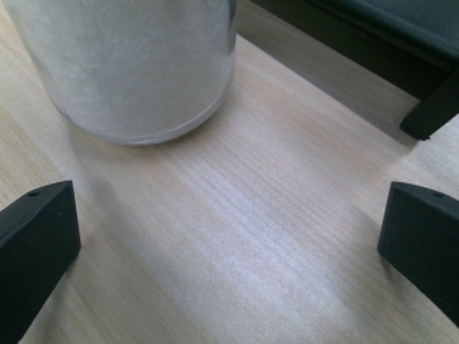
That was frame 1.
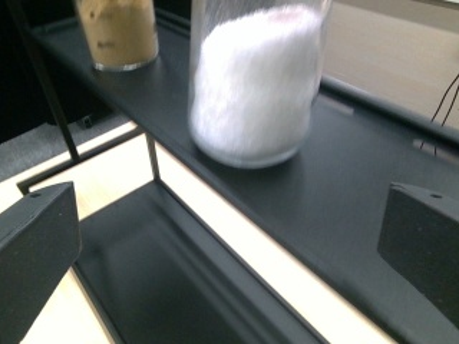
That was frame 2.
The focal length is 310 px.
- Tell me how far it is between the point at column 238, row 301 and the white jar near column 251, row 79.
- roughly 32.9 cm
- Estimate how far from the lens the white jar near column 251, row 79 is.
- roughly 18.3 cm
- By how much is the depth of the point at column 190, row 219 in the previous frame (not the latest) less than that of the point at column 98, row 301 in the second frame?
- 25.9 cm
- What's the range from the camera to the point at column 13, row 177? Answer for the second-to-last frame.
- roughly 13.8 cm
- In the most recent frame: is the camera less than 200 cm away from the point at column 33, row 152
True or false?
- true
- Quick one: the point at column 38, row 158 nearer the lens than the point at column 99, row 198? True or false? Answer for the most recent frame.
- false
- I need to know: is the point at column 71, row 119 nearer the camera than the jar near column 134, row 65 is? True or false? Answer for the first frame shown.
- false
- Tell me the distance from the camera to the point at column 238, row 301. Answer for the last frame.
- roughly 42.0 cm
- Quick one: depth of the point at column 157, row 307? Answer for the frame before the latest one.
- roughly 11.9 cm
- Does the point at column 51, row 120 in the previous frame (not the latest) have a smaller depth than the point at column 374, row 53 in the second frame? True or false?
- true
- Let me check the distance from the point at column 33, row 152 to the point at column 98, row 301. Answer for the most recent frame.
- roughly 148.5 cm
